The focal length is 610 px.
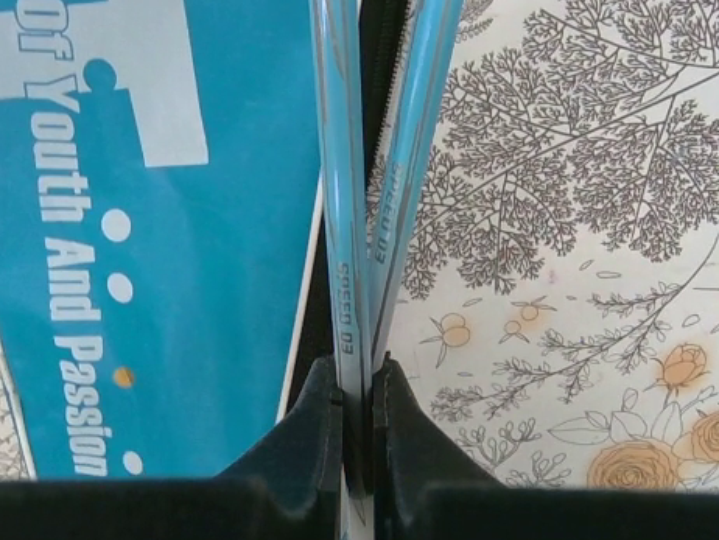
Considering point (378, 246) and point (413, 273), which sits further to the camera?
point (413, 273)

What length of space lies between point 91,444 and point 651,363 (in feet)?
0.77

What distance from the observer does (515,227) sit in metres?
0.23

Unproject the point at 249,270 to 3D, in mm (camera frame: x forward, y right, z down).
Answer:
(218, -39, 0)

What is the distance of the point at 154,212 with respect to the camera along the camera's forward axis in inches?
8.63

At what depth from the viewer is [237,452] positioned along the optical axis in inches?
9.56

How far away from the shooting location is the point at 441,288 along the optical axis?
24.0 centimetres

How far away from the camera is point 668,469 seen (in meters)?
0.26

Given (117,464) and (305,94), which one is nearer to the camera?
(305,94)

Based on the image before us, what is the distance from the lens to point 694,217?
0.22m

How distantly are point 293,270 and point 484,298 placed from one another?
0.08m

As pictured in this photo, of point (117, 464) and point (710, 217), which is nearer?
point (710, 217)

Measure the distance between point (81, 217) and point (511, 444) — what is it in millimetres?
196

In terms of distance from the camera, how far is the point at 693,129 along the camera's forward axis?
21.3 cm

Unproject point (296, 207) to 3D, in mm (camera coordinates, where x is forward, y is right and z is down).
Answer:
(208, -21, -21)

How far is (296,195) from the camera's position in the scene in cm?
20.7

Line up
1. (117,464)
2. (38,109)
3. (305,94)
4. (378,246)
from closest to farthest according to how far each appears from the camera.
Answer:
(378,246)
(305,94)
(38,109)
(117,464)

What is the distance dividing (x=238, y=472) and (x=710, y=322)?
21.8 cm

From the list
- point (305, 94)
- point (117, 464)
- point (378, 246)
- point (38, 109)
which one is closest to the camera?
point (378, 246)

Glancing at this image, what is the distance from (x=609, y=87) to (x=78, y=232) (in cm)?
19.7

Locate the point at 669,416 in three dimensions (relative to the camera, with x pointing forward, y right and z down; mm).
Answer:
(251, 130, 61)

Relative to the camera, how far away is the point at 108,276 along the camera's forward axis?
230mm

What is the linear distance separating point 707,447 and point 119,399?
247 millimetres
